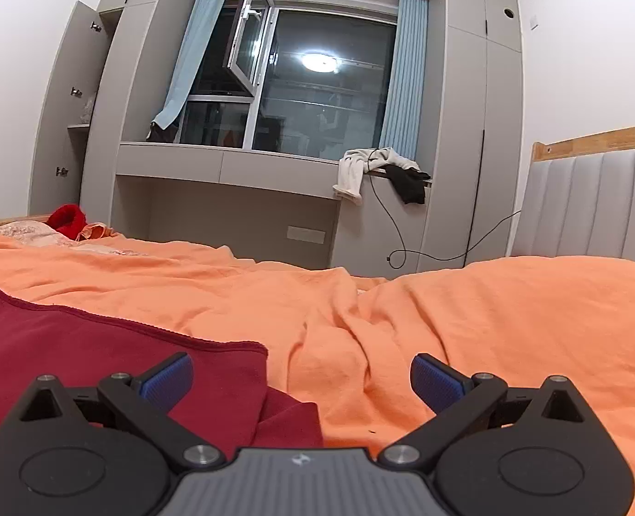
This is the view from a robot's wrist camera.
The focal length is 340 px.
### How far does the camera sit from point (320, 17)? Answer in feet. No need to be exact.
8 feet.

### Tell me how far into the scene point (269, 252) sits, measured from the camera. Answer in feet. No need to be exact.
8 feet.

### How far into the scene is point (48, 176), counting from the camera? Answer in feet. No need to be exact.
6 feet.

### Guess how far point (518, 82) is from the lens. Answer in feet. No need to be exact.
5 feet.

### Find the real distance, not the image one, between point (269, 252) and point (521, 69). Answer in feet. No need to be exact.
7 feet.

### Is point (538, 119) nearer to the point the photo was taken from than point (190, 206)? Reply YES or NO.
YES.

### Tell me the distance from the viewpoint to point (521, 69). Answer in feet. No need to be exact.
5 feet.

